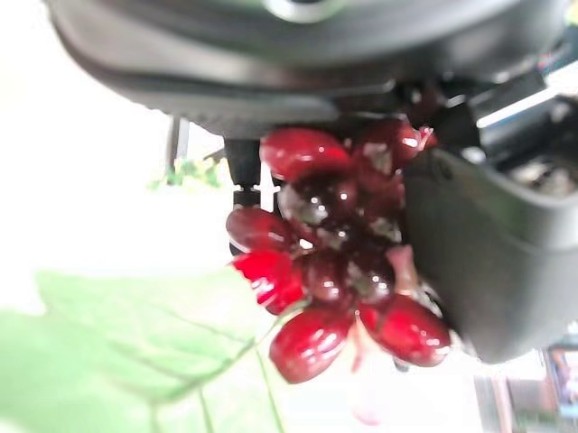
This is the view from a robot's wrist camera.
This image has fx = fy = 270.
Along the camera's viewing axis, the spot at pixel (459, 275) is 6.0 cm out.
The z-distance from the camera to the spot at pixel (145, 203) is 58.5 cm.
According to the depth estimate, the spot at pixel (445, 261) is 6.1 cm from the camera.
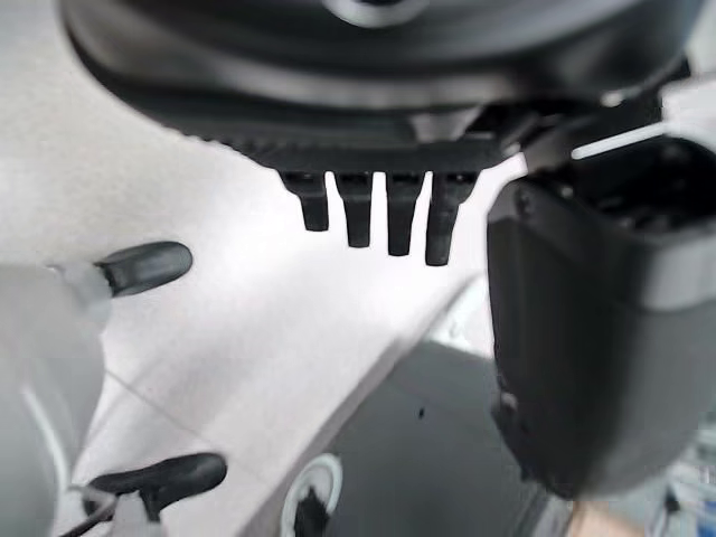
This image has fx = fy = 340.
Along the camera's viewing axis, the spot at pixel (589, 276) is 5.2 cm out.
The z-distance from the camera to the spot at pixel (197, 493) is 52.1 cm.
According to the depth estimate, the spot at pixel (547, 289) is 6.0 cm from the camera.
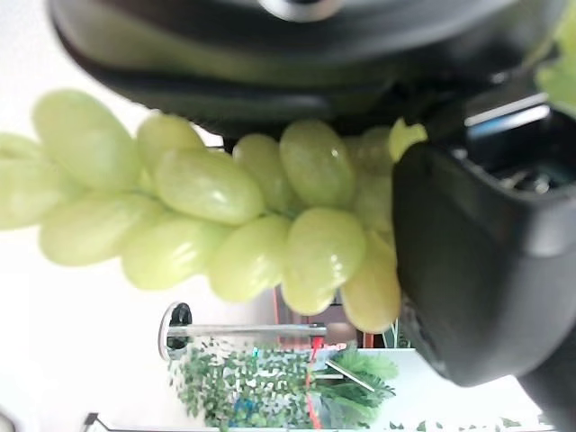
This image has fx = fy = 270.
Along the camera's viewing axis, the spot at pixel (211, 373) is 150.7 cm out.
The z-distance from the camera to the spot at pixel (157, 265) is 7.3 cm.
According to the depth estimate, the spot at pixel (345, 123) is 7.0 cm from the camera.
